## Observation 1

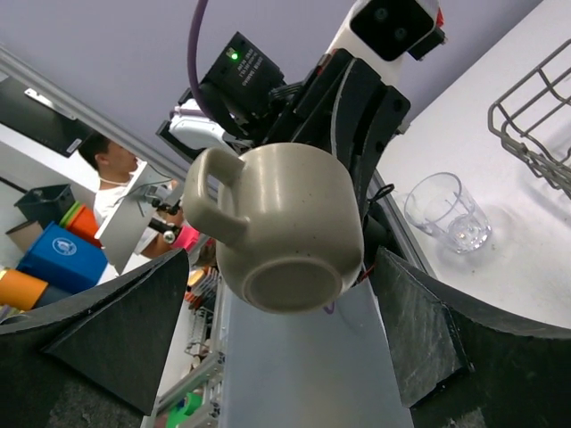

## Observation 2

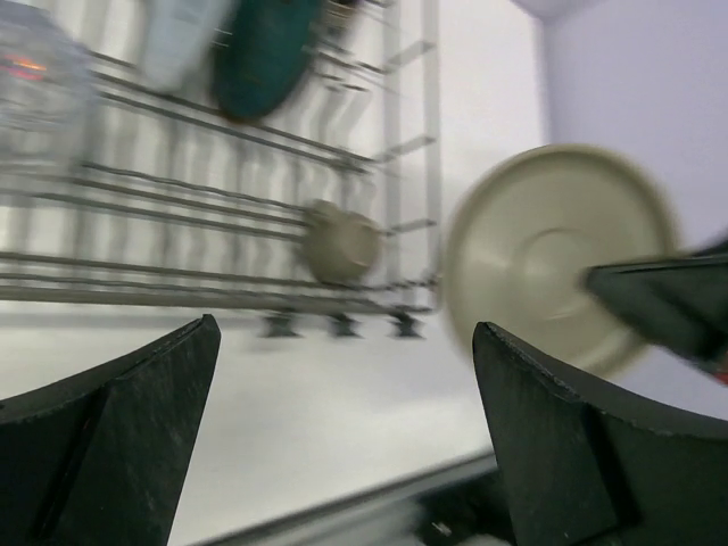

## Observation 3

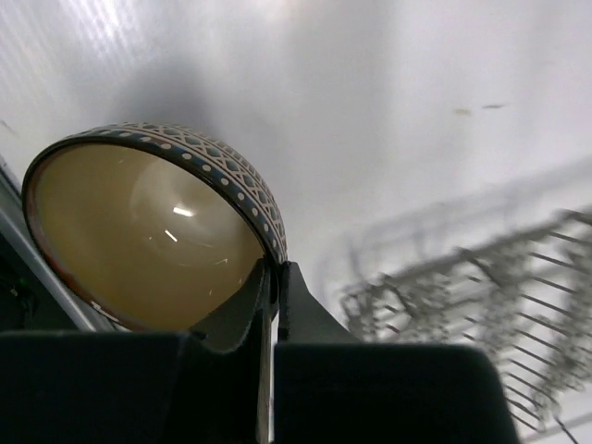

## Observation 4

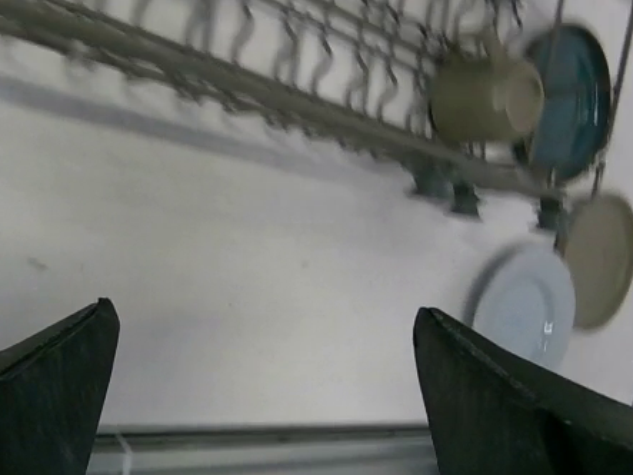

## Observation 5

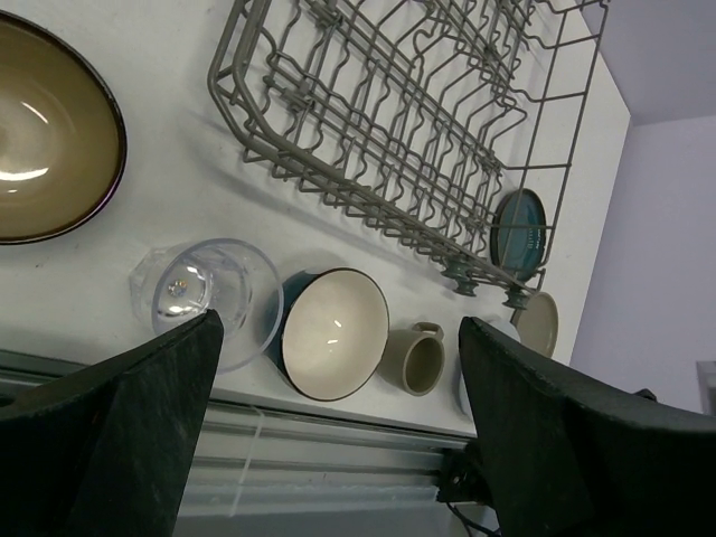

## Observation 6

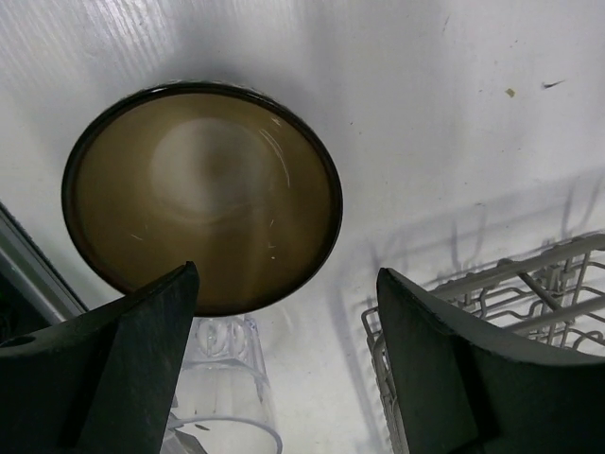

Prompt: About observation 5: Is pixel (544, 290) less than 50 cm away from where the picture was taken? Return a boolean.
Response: False

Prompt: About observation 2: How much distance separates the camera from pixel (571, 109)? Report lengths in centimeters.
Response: Pixel (571, 109) sits about 76.9 cm away.

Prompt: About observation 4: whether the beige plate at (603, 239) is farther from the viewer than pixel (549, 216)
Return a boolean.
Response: True

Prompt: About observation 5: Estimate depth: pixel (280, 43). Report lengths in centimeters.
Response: Roughly 36.3 cm from the viewpoint.

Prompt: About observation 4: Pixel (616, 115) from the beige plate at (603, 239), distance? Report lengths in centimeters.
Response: Best guess: 12.5 cm.

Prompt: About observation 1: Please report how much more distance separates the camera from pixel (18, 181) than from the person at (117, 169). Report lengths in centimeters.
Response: About 153.6 cm further away.

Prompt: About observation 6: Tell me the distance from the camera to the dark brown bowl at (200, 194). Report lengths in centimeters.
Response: 20.0 cm or so.

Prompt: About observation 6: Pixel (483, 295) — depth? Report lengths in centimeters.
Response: Looks like 29.1 cm.

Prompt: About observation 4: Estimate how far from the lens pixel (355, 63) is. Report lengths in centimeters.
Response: I'd say 36.6 cm.

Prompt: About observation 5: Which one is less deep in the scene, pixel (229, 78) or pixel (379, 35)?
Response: Pixel (229, 78).

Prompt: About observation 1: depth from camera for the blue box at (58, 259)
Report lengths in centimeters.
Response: Around 251.8 cm.

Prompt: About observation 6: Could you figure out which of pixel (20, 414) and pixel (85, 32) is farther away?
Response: Pixel (85, 32) is the farther one.

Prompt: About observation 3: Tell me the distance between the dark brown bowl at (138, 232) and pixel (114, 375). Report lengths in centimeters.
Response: 16.9 cm

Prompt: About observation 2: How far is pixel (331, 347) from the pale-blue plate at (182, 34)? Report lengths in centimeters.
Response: ~28.9 cm

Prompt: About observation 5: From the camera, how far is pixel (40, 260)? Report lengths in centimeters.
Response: Around 27.6 cm.

